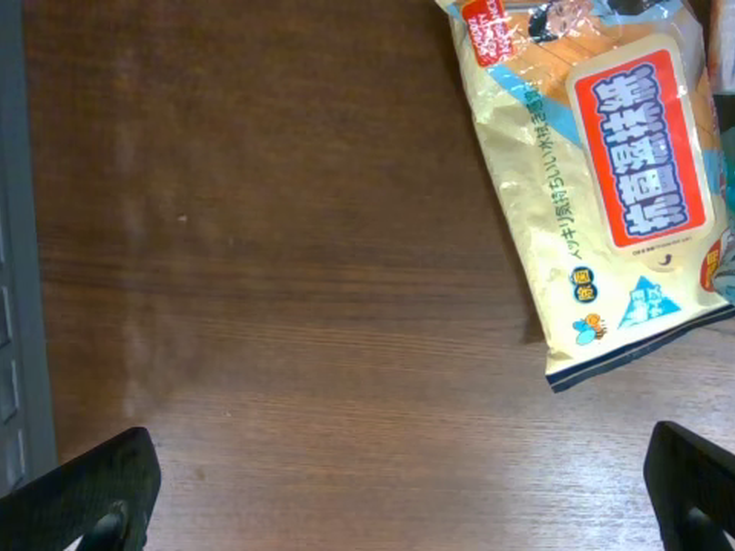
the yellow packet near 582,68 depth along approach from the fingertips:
18.2 centimetres
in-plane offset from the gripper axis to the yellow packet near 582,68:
8.4 centimetres right, 5.8 centimetres up
